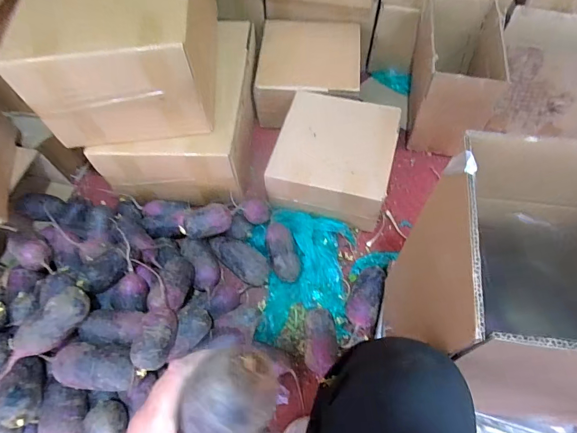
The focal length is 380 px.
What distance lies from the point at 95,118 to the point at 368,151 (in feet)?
1.751

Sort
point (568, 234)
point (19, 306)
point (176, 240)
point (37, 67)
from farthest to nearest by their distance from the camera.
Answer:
point (176, 240), point (19, 306), point (37, 67), point (568, 234)

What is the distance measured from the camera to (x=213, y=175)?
812 mm

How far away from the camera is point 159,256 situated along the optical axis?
78.7 centimetres

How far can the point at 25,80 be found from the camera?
0.608m

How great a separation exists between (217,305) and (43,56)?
0.514 m

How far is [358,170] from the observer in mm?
787

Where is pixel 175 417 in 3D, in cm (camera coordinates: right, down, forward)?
(-7.9, 14.0, 26.5)

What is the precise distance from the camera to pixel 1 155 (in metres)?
0.760

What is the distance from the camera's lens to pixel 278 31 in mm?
1002

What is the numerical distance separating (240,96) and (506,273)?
60.2 centimetres

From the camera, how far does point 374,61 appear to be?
3.583 ft

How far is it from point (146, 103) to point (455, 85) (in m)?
0.607

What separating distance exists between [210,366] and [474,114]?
780 mm

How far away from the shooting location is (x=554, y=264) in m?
0.488

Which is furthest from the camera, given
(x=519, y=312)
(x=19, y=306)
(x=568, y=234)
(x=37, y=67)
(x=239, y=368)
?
(x=19, y=306)

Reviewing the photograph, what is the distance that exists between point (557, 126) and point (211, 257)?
2.892 ft

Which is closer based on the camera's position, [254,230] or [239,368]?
[239,368]

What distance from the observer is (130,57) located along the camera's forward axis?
1.993 feet

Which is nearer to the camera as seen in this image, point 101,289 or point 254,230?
point 101,289

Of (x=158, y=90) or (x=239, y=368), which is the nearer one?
(x=239, y=368)

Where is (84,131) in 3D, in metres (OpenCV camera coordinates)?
(-0.384, -0.159, 0.714)

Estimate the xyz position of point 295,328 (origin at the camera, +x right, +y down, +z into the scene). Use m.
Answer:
(0.015, 0.226, 0.763)
